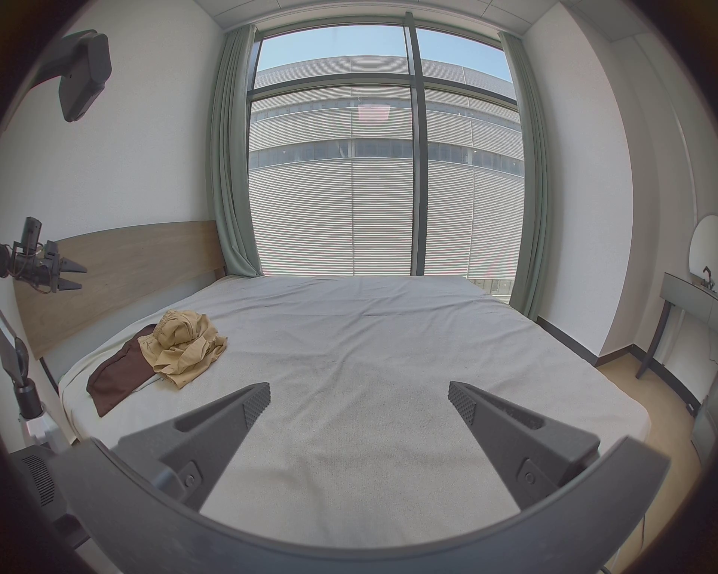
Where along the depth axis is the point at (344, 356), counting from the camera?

54.7 cm

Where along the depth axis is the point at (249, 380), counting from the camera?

43.7 cm

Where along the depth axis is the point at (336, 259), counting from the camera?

155.6 cm

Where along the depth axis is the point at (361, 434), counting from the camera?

31.4 cm

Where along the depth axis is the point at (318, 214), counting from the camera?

145.0 cm

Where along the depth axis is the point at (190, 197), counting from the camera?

109.1 cm

